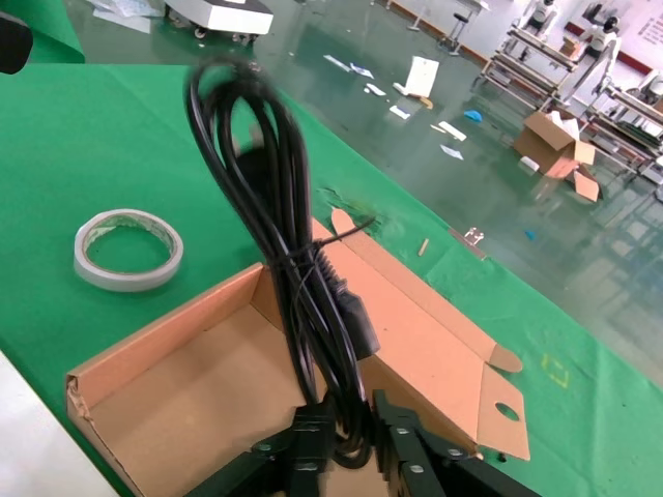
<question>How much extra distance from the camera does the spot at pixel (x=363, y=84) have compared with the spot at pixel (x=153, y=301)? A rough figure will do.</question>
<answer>11 feet</answer>
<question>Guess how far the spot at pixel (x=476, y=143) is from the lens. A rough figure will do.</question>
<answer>13 feet</answer>
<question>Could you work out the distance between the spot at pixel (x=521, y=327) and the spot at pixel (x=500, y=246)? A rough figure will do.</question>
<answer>8 feet</answer>
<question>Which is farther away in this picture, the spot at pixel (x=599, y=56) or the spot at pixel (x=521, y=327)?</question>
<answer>The spot at pixel (x=599, y=56)</answer>
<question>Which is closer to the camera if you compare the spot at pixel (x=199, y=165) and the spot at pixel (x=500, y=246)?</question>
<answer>The spot at pixel (x=199, y=165)</answer>
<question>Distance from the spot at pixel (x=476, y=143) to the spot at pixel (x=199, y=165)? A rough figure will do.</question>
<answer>13 feet</answer>
